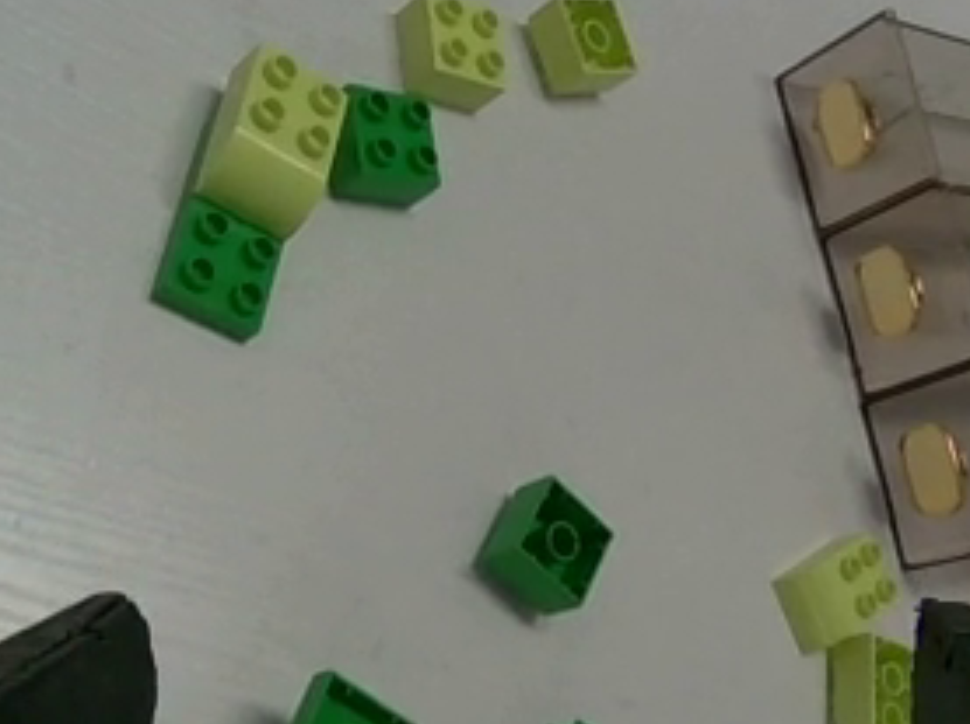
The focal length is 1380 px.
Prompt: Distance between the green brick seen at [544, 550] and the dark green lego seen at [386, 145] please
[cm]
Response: 14.0cm

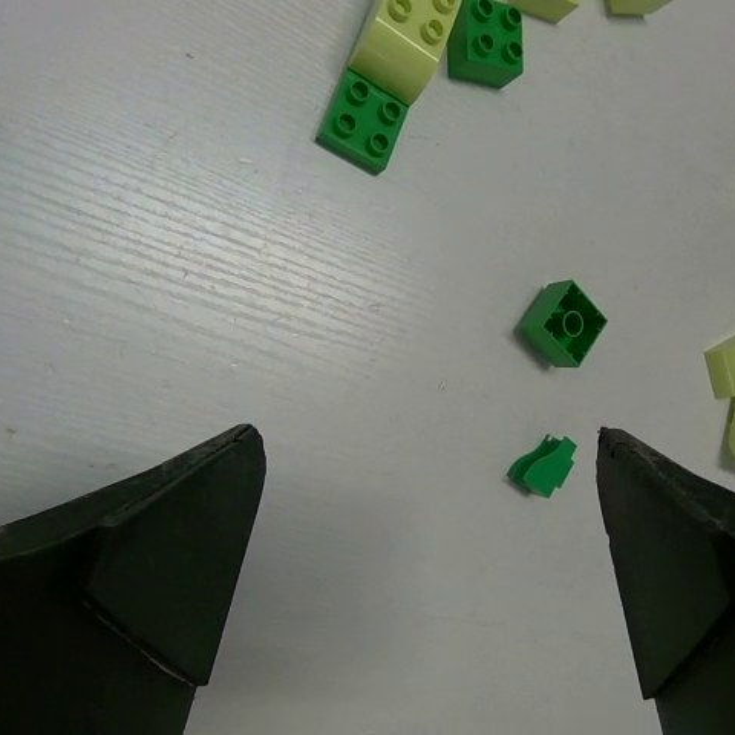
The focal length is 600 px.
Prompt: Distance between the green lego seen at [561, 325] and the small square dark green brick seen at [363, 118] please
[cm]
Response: 13.2cm

